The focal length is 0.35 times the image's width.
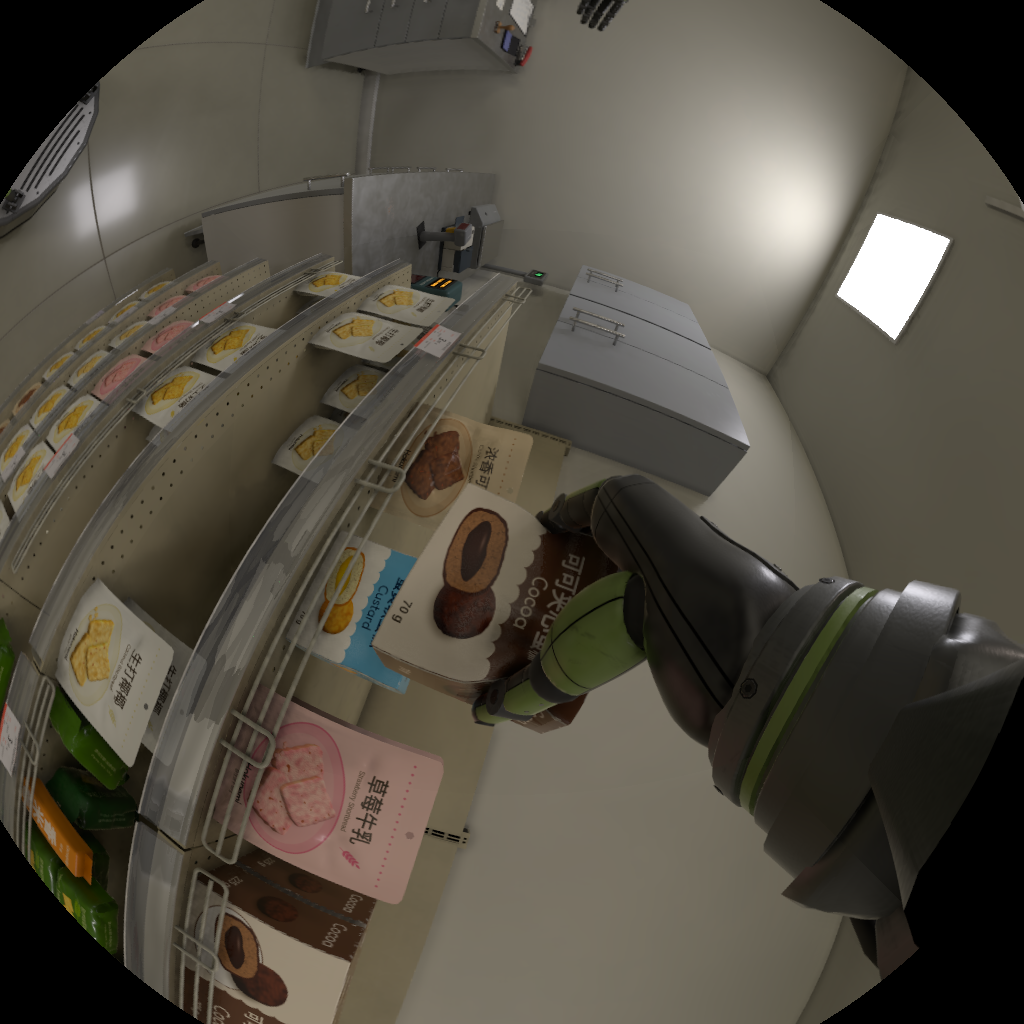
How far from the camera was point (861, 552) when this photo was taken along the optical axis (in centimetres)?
87.5

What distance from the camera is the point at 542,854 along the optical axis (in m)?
0.408

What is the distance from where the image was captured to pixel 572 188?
1.307 meters

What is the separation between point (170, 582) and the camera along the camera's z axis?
11.52 inches

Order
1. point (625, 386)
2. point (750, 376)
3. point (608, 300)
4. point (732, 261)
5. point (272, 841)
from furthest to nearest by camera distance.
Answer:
point (750, 376) → point (732, 261) → point (608, 300) → point (625, 386) → point (272, 841)

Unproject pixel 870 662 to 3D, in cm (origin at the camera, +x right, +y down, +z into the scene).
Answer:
(5.4, 2.2, 3.1)

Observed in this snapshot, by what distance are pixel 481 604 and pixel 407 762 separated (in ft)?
0.466

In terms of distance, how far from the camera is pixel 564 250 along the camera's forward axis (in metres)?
1.605

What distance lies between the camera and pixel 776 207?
1003 mm

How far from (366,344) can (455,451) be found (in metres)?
0.267

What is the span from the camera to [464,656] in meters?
0.145

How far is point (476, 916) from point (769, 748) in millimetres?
692

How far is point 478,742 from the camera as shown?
489mm

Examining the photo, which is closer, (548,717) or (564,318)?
(548,717)

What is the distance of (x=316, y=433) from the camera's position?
1.647 feet

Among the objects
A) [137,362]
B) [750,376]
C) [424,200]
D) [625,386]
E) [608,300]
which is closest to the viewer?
[137,362]

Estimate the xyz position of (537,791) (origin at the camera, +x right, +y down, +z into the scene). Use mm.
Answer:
(43, 472, 480)

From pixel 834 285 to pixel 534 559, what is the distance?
7.538ft

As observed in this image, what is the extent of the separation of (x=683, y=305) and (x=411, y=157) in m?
1.730

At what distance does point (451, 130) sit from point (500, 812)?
8.612 feet

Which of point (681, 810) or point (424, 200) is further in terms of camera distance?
point (424, 200)

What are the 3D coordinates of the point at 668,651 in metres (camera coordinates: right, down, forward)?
(0.035, 0.032, 0.072)

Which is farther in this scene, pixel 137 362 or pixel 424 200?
pixel 424 200
